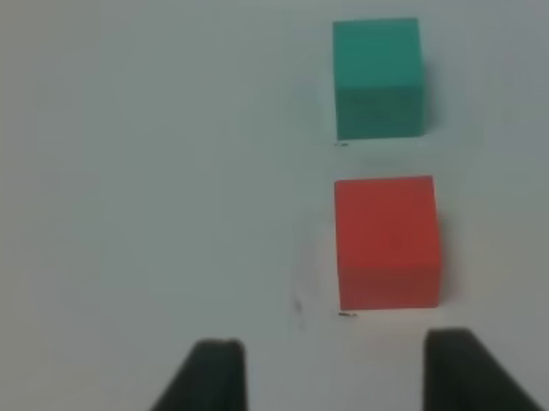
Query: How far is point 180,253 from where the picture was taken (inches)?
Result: 15.8 inches.
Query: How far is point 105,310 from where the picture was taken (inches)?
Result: 15.3 inches.
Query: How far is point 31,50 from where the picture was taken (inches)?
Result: 18.6 inches.
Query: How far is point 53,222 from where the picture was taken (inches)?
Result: 16.3 inches.
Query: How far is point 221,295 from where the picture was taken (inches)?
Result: 15.3 inches.
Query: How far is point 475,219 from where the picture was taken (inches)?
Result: 15.7 inches.
